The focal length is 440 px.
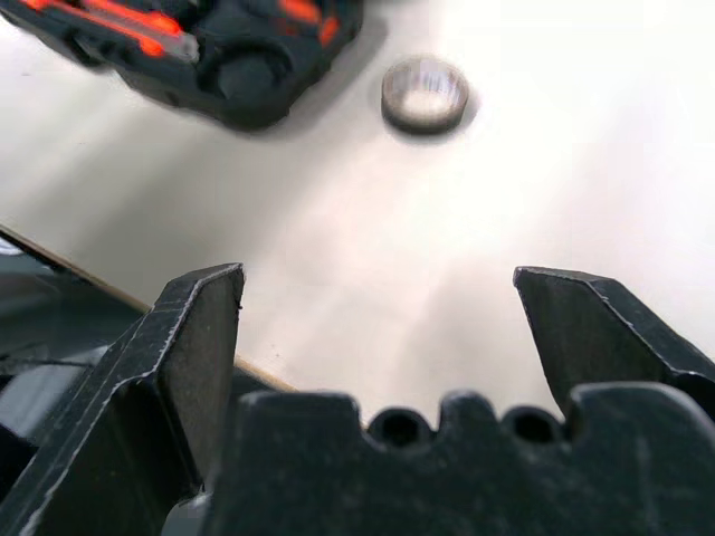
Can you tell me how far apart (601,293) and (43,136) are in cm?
30.8

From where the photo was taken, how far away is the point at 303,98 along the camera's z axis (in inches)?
10.51

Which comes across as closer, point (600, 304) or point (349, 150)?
point (600, 304)

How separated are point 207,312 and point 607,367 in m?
0.07

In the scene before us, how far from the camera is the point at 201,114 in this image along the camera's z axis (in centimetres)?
26.4

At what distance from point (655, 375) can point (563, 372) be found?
25mm

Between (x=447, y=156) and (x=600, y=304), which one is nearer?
(x=600, y=304)

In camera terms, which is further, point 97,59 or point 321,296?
point 97,59

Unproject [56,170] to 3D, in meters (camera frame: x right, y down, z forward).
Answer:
(-0.172, -0.058, 0.251)

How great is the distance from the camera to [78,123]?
265mm

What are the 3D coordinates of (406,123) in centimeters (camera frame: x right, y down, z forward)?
(2.9, -8.3, 24.9)

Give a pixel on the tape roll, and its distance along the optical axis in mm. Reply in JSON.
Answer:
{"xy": [425, 94], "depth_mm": 256}

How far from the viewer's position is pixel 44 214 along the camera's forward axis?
24.0cm

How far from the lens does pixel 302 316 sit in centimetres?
21.3

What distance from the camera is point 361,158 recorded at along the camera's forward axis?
0.25 metres

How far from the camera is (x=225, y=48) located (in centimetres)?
26.2

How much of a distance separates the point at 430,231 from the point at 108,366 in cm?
18.7

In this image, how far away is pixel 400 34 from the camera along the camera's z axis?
28.4 centimetres
